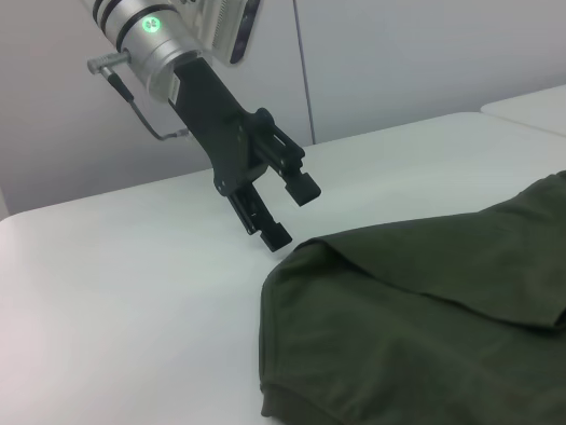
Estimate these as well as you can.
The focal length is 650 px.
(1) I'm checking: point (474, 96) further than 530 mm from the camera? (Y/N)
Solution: Y
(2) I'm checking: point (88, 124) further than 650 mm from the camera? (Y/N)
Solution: Y
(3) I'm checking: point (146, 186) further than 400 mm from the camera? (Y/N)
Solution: Y
